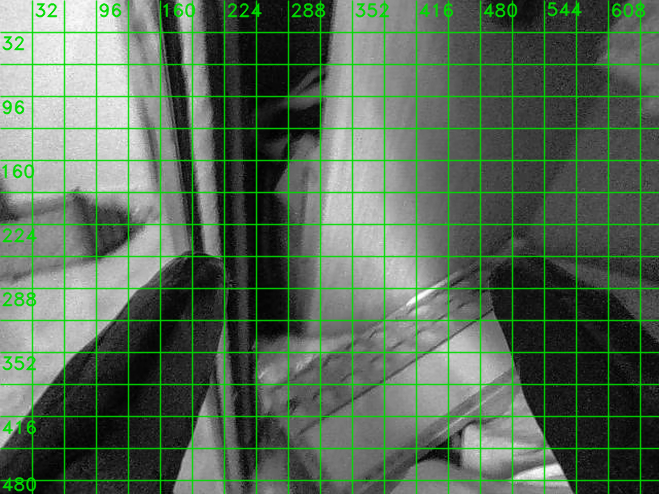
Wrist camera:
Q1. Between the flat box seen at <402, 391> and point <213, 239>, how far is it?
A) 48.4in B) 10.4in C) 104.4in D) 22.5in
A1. B)

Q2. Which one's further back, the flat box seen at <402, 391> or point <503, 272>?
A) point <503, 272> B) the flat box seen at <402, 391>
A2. B)

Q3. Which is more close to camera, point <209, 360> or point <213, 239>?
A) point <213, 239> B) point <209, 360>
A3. B)

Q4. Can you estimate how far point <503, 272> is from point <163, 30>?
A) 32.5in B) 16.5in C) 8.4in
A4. C)

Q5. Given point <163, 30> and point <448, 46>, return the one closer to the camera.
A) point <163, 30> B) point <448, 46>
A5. A)

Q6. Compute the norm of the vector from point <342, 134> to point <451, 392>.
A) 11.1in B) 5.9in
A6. A)

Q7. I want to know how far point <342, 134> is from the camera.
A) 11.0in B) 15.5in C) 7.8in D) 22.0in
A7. B)

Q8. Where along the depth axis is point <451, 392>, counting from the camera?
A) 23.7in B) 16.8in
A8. B)

